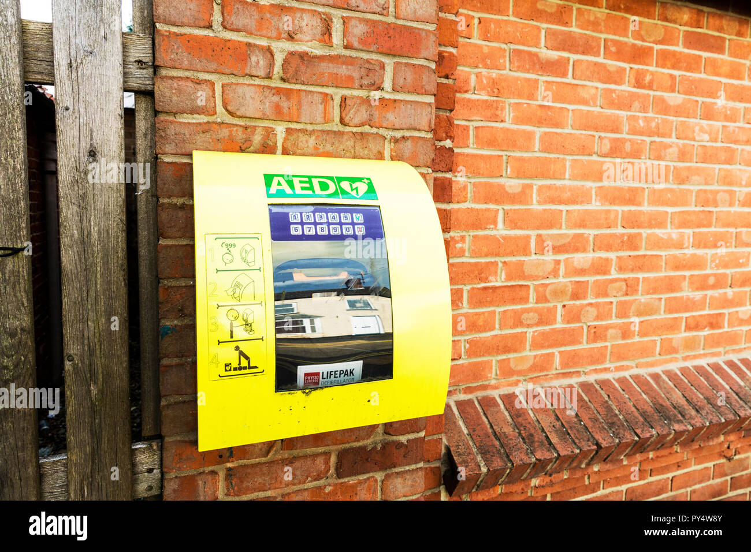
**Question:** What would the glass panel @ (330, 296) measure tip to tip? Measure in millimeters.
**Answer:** about 327 mm

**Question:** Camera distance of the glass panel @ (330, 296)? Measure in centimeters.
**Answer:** about 106 cm

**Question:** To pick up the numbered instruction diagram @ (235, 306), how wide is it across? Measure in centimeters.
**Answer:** about 10 cm

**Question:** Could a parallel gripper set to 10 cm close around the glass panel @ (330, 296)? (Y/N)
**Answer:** N

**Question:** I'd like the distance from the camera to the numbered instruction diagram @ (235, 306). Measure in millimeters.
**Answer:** about 1012 mm

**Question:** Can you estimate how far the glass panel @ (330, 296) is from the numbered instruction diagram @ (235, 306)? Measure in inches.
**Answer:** about 7 in

